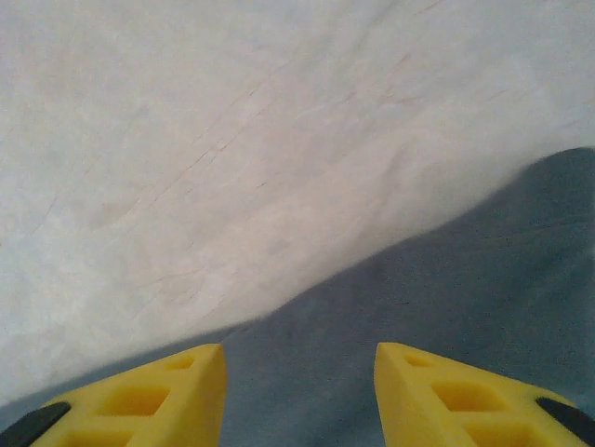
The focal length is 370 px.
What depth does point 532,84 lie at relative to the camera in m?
0.13

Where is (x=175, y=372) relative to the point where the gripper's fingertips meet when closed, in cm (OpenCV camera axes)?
(-2.6, -0.5, -1.8)

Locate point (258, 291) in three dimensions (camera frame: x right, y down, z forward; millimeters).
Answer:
(-18, 34, 188)

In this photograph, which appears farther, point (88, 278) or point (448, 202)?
point (88, 278)

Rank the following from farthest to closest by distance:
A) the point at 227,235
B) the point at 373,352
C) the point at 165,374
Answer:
the point at 227,235
the point at 373,352
the point at 165,374

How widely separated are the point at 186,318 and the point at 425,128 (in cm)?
15.9

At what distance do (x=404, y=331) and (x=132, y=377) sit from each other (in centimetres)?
11.9

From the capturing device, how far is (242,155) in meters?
0.18

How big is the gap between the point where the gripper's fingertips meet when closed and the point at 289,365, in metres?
0.10

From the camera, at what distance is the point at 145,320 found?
221 mm

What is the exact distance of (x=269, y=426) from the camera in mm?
186

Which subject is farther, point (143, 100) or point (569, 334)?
point (143, 100)

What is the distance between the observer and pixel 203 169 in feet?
0.63

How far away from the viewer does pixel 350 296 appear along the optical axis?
0.552 feet

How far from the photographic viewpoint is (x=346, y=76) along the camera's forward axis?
0.523 feet

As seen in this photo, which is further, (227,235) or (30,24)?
(30,24)

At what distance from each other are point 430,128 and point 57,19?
0.23m

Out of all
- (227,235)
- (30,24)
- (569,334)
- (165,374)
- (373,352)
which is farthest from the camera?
(30,24)

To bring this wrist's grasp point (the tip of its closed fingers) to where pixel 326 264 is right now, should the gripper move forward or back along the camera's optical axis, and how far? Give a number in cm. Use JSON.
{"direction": "forward", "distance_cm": 7.9}

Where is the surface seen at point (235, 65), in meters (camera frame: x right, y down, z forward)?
(-0.028, -0.079, 0.180)

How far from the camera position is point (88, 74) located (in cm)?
21.8

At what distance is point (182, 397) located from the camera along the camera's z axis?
0.215 ft

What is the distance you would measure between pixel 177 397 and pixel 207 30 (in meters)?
0.18

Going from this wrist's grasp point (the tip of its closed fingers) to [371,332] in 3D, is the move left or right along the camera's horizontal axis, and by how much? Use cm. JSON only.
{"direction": "right", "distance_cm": 3.4}

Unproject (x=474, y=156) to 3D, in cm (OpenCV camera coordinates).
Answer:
(7.2, -2.7, 14.3)

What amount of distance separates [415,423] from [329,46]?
0.491 feet

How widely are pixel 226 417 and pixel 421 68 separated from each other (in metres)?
0.20
